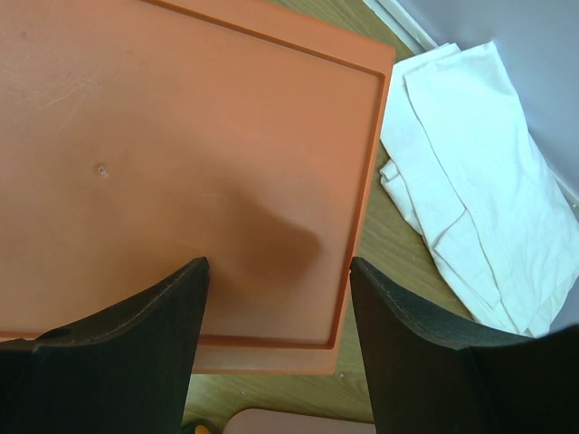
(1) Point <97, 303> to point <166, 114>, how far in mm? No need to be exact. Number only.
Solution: 81
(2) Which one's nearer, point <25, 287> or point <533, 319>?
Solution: point <25, 287>
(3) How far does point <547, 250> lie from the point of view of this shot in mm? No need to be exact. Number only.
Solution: 389
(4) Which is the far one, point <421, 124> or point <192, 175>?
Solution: point <421, 124>
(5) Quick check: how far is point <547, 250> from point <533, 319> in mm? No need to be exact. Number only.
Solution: 78
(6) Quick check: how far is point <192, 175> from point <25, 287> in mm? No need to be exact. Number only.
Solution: 76
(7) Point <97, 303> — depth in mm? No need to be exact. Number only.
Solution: 142
